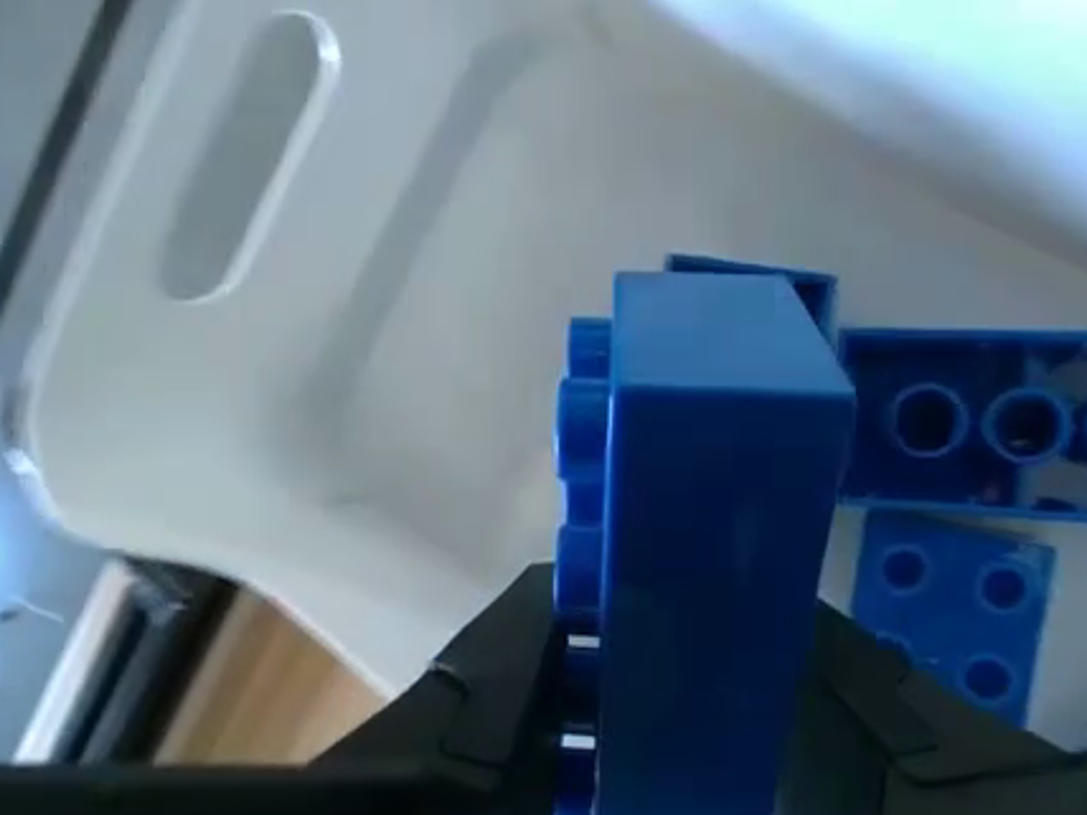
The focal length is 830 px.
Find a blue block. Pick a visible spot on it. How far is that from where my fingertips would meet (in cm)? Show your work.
Where the fingertips would meet: at (653, 608), depth ≈ 11.0 cm
Blue block: at (1055, 427), depth ≈ 13.8 cm
Ahead = object depth - fingertip depth = 13.8 - 11.0 = 2.8 cm
Right of the fingertips ≈ 7.0 cm
Down from the fingertips ≈ -2.5 cm
Distance = √(ahead² + right² + down²) = √(2.8² + 7.0² + (-2.5)²) = 7.9 cm
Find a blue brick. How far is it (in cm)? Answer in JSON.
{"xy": [732, 394], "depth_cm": 6.3}
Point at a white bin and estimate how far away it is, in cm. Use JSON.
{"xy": [1047, 163], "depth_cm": 13.3}
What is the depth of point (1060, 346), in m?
0.136
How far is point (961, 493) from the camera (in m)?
0.143
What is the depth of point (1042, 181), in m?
0.140
